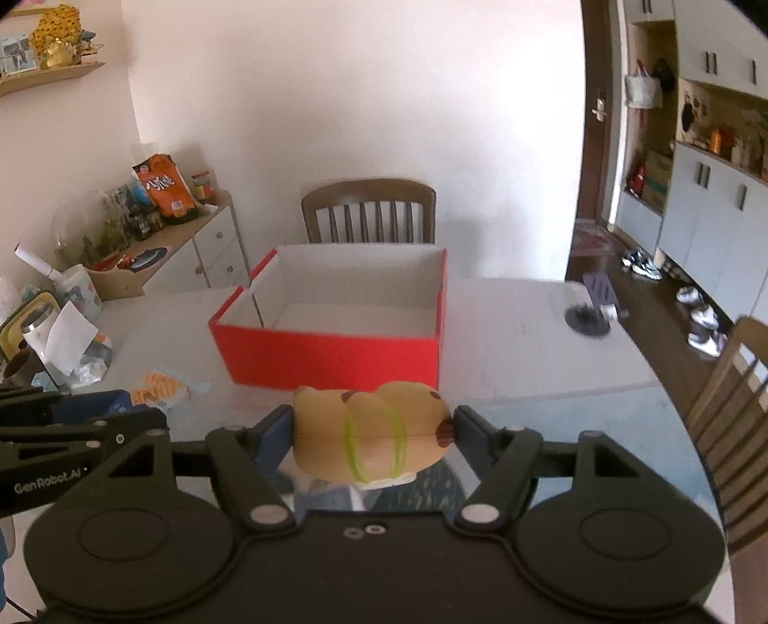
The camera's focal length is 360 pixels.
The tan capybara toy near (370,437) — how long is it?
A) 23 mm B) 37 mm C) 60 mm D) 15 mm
C)
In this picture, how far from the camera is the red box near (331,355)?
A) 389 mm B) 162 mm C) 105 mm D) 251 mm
A)
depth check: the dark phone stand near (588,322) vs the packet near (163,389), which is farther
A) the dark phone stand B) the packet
A)
